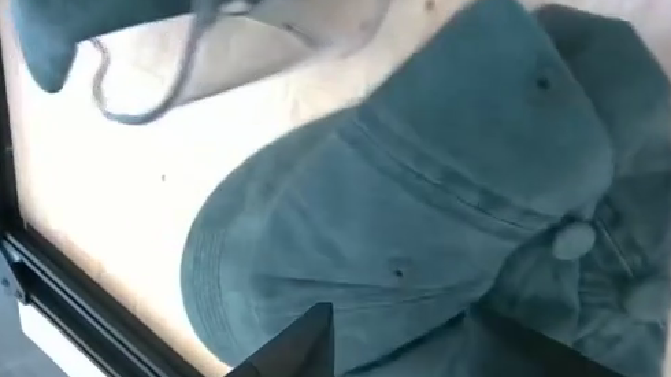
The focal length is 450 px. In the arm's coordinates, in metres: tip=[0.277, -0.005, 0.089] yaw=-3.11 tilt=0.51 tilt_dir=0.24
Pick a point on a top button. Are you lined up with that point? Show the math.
Top button: at (574, 236)
Going straight down, the gripper lands at: (414, 288)
Error right in the image ≈ 0.035 m
Error up in the image ≈ 0.011 m
Image right, in the arm's axes = (cos(yaw), sin(yaw)) = (cos(-3.11), sin(-3.11)) = (-1.000, -0.032)
Image up, in the arm's axes = (-sin(yaw), cos(yaw)) = (0.032, -1.000)
Move = error right × image right + error up × image up = 0.035 × (-1.000, -0.032) + 0.011 × (0.032, -1.000) = (-0.035, -0.012) m
New position = tip + move = (0.277, -0.005) + (-0.035, -0.012) = (0.242, -0.017) m
Length of the move = √((-0.035)² + (-0.012)²) = 0.037 m
Lined up (within 0.02 m)? 0.037 ≥ 0.02, so no
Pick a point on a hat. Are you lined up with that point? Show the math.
Hat: at (373, 215)
Going straight down, the gripper lands at: (414, 288)
Error right in the image ≈ -0.013 m
Error up in the image ≈ 0.018 m
Image right, in the arm's axes = (cos(yaw), sin(yaw)) = (cos(-3.11), sin(-3.11)) = (-1.000, -0.032)
Image up, in the arm's axes = (-sin(yaw), cos(yaw)) = (0.032, -1.000)
Move = error right × image right + error up × image up = -0.013 × (-1.000, -0.032) + 0.018 × (0.032, -1.000) = (0.014, -0.018) m
New position = tip + move = (0.277, -0.005) + (0.014, -0.018) = (0.291, -0.023) m
Length of the move = √(0.014² + (-0.018)²) = 0.023 m
Lined up (within 0.02 m)? 0.023 ≥ 0.02, so no
